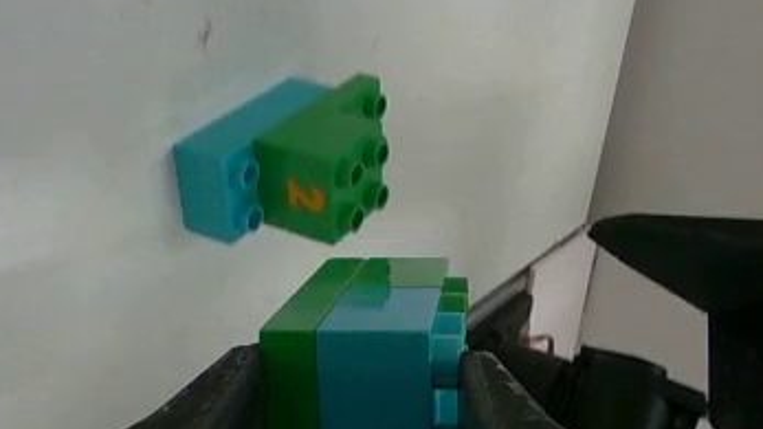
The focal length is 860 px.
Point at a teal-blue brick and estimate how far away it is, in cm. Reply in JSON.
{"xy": [216, 170], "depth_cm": 26.2}
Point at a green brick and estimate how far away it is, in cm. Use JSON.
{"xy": [324, 159], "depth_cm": 26.1}
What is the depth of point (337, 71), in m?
0.34
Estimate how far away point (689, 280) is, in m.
0.24
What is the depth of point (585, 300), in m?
0.88
